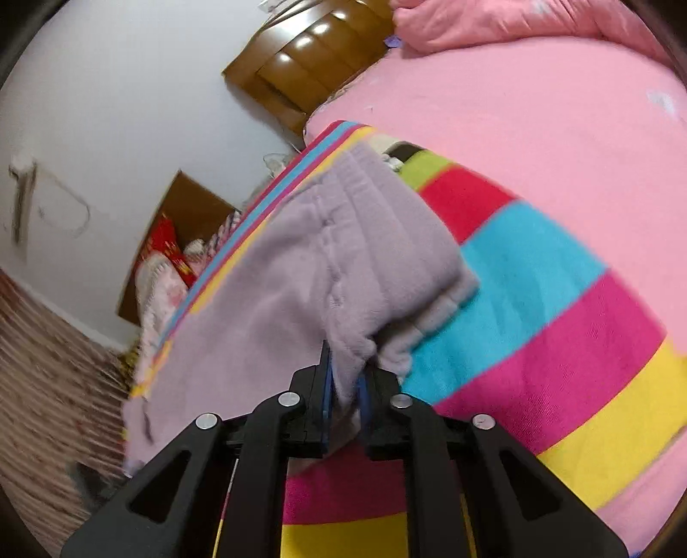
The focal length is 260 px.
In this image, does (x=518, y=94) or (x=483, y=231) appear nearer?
(x=483, y=231)

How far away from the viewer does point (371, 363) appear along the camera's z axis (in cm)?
10.2

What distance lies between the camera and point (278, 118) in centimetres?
120.6

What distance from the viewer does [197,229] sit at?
5.096 feet

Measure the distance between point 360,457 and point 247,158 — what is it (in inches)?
65.73

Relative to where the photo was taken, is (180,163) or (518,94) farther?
(180,163)

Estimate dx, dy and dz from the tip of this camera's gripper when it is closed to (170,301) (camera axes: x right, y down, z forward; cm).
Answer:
(-90.9, 4.7, 103.1)

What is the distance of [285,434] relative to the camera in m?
0.065

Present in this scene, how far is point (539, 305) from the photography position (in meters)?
0.080

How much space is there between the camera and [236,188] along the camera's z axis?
150.6cm

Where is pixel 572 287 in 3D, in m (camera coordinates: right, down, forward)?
(0.085, 0.001, 0.073)

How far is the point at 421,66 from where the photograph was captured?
55.4 centimetres

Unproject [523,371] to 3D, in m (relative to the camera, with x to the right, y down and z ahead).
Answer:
(0.063, 0.030, 0.075)

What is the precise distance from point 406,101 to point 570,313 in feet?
1.931

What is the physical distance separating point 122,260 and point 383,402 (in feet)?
7.439

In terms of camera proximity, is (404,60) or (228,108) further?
(228,108)

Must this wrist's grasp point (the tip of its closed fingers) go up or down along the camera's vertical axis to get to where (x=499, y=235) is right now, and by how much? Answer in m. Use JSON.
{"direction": "up", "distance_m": 0.059}

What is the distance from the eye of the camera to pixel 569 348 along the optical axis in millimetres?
65

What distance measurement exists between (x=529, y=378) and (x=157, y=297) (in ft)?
5.307

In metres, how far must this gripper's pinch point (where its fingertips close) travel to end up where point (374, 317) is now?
0.036

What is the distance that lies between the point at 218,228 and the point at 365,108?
132.2 centimetres

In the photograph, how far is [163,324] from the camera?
46.32 inches

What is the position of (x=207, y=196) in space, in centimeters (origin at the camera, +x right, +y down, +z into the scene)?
(-87.6, -56.4, 144.9)

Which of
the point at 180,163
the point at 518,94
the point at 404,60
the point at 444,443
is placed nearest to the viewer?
the point at 444,443

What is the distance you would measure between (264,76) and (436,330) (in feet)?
4.866

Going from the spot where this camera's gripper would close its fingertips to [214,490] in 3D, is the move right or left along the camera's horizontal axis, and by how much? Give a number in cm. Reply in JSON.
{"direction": "left", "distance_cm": 3.5}

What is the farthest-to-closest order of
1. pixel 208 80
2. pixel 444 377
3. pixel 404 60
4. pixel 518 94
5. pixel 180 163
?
pixel 180 163 → pixel 208 80 → pixel 404 60 → pixel 518 94 → pixel 444 377
